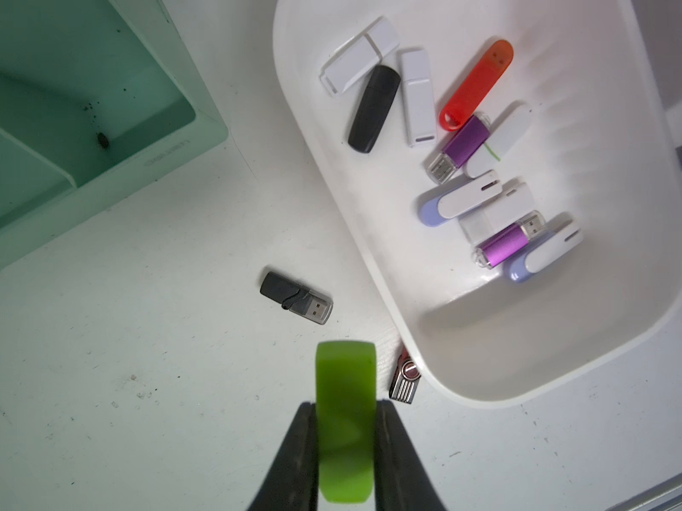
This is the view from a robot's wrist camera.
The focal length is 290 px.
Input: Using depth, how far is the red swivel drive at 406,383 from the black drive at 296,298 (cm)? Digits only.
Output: 10.5
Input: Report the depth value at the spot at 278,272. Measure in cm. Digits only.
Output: 21.7
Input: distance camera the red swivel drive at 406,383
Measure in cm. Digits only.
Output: 22.1
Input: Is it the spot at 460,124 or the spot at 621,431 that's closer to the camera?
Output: spot at 460,124
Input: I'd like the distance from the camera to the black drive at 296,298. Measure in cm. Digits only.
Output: 21.2
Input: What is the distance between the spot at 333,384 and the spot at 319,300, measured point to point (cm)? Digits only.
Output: 13.1
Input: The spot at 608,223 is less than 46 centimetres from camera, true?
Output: yes
